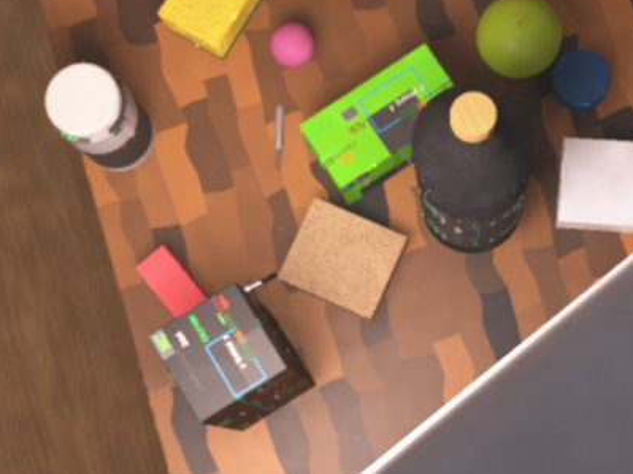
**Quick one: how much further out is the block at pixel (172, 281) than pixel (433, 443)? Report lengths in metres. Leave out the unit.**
0.72

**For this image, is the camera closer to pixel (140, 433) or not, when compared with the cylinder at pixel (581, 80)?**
No

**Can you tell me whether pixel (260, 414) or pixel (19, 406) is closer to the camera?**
pixel (260, 414)

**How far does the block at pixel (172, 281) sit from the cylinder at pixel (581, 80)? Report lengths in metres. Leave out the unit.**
0.39

